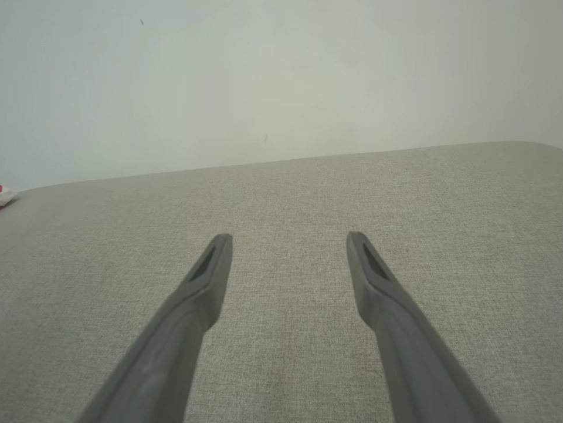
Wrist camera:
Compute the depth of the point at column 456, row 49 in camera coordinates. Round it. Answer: 51 cm
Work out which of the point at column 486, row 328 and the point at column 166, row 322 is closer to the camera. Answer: The point at column 166, row 322
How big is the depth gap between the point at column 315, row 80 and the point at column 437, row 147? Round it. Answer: 14 cm
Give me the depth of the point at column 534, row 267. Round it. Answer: 20 cm
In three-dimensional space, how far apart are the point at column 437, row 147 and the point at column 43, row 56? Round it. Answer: 79 cm
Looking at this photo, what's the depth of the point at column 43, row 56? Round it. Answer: 62 cm
